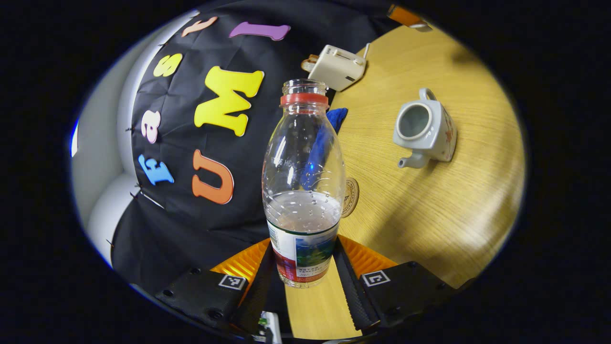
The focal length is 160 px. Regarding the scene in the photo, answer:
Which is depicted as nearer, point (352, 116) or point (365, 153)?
point (365, 153)

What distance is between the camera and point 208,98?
51.0cm

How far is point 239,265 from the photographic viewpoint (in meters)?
0.087

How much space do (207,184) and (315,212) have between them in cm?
78.1

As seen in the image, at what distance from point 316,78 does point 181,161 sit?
80.6 cm

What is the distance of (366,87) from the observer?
0.346 metres

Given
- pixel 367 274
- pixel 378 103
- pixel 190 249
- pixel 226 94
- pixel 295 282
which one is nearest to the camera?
pixel 367 274

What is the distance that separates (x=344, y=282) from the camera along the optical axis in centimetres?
8.0

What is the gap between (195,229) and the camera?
2.357 feet

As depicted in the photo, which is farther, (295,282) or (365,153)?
(365,153)

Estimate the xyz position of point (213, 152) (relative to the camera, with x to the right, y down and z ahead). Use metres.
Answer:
(-0.431, -0.122, 0.620)

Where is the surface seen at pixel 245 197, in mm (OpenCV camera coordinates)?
(-288, 122, 699)

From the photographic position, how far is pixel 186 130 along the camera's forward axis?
568 millimetres

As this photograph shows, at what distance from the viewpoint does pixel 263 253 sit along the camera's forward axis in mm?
109

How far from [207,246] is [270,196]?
918 mm

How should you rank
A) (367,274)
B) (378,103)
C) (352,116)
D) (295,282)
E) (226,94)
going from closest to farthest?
(367,274), (295,282), (378,103), (352,116), (226,94)

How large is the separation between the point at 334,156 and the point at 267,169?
45 mm

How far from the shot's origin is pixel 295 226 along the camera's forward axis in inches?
3.74

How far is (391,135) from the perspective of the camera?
8.58 inches

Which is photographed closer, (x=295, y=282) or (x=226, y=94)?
(x=295, y=282)

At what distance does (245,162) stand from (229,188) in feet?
0.596

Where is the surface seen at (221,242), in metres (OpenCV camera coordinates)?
(-0.490, 0.453, 0.724)

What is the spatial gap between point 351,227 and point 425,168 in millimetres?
161
